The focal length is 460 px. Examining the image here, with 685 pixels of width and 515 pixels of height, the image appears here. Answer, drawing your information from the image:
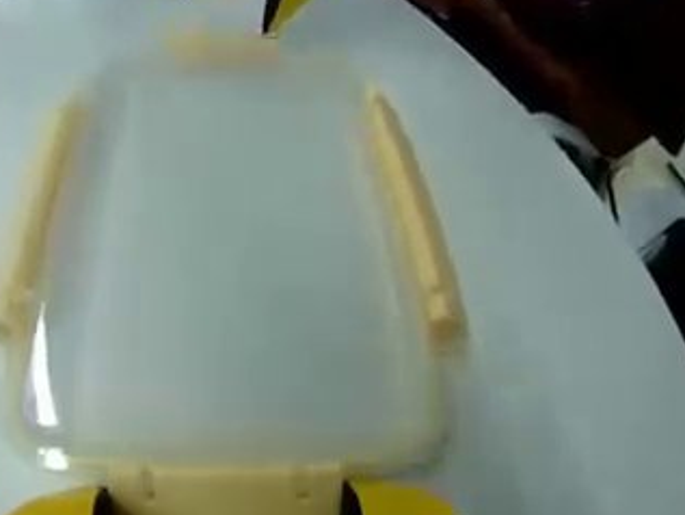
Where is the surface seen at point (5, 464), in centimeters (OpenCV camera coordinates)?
(-10.0, 6.5, 10.1)

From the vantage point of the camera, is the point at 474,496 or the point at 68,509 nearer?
the point at 68,509

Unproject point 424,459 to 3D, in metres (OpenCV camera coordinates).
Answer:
(0.029, 0.063, 0.135)

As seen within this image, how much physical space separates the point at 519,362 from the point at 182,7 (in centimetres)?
29.0

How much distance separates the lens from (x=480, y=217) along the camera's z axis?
20.0cm

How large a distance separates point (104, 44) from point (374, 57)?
0.165 m

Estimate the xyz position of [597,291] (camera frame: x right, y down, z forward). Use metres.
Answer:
(0.124, 0.014, 0.193)

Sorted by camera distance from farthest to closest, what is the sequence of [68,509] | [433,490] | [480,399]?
[480,399] → [433,490] → [68,509]

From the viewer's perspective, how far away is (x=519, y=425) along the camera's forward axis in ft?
0.489

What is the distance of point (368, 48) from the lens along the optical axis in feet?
0.873

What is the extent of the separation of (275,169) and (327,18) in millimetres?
158

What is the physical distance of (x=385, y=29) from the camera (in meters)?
0.288

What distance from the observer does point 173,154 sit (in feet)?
0.605

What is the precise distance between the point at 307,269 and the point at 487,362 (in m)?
0.075

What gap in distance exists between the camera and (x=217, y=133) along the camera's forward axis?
197mm

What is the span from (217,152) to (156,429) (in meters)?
0.120

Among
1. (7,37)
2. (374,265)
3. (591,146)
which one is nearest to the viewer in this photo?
(374,265)

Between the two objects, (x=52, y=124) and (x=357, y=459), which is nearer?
(x=357, y=459)

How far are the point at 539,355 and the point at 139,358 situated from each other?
148 millimetres

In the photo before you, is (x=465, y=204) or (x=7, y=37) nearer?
(x=465, y=204)

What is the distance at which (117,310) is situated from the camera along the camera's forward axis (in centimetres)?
13.9

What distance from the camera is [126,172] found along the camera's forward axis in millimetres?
174

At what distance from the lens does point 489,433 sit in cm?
14.5
